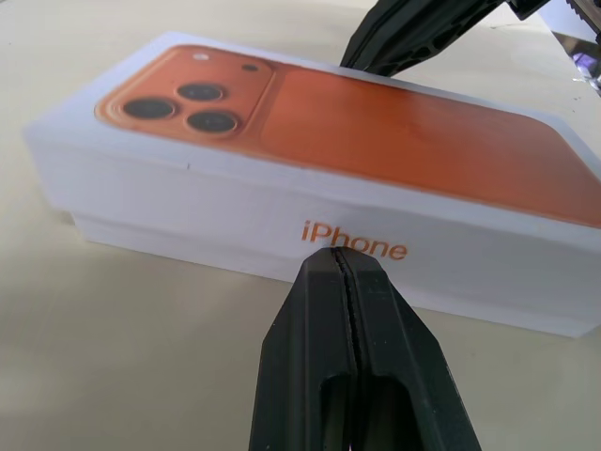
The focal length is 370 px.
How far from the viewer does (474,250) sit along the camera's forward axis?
9.1 cm

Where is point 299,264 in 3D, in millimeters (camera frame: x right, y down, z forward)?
(0, 10, 104)

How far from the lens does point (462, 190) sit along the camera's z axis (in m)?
0.093

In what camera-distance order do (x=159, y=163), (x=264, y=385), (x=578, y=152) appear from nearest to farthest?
(x=264, y=385), (x=159, y=163), (x=578, y=152)

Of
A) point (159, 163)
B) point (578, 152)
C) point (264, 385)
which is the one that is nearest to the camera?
point (264, 385)

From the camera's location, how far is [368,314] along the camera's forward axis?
65 millimetres

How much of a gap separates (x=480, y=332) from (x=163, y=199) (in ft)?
0.323

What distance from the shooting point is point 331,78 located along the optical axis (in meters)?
0.139

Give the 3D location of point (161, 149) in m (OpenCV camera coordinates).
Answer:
(-0.034, -0.019, 0.090)

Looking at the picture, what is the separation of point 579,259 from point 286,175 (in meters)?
0.075

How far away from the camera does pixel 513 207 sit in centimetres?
9.1

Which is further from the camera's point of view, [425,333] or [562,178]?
[562,178]

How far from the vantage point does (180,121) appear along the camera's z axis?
9.9 centimetres

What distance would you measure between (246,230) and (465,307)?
0.221 feet

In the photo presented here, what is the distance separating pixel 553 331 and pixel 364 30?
0.433ft

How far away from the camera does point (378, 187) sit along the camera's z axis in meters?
0.089

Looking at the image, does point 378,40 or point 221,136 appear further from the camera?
point 378,40

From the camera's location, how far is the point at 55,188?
0.099 metres

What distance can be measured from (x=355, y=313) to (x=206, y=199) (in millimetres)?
48

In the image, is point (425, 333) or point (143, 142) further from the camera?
point (143, 142)

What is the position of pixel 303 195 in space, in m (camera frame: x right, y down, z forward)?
(0.001, -0.007, 0.087)

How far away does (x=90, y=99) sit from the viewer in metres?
0.104
